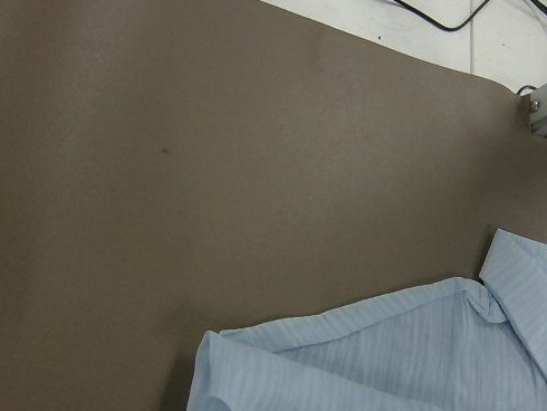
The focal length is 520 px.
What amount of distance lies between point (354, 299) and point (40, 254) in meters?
0.164

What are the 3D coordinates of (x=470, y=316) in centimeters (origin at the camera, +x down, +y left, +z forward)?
(6.7, -11.9, 31.2)

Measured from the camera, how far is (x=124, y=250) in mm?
256

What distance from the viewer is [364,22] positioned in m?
0.496

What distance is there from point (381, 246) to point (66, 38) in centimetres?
20.9

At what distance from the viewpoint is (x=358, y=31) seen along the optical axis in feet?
1.606

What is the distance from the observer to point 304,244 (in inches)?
11.42

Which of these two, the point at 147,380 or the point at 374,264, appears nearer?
the point at 147,380

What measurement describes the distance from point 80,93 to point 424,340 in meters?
0.232

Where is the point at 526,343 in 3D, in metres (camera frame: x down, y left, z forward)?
(0.084, -0.155, 0.316)

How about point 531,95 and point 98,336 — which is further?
point 531,95

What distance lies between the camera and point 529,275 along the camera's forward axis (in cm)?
32.8

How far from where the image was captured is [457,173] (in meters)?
0.342

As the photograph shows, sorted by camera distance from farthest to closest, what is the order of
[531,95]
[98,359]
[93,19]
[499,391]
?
[531,95] > [499,391] > [93,19] > [98,359]

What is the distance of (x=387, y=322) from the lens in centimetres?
29.3

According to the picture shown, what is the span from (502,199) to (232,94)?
195mm

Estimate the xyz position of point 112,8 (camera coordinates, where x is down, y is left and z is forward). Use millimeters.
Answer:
(-110, 90, 290)

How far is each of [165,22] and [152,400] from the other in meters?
0.204

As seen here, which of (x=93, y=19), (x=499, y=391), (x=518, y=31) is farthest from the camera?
(x=518, y=31)

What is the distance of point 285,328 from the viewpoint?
0.271 m

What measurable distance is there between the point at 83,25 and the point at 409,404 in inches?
10.64

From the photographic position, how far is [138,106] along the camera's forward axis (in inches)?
11.00

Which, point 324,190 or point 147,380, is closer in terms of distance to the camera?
point 147,380
